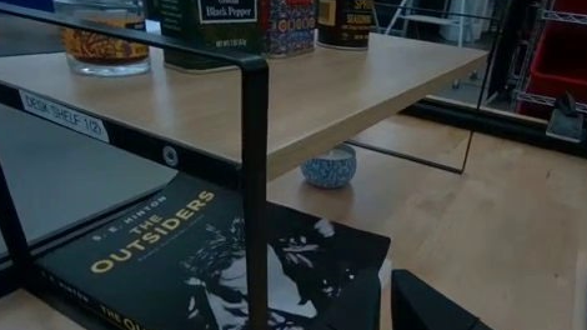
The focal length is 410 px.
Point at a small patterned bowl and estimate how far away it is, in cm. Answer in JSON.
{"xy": [330, 169], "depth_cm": 44.0}
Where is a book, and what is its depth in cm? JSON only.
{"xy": [152, 270], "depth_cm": 27.3}
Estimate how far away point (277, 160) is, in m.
0.149
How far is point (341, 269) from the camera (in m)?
0.278
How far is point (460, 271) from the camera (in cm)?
33.8
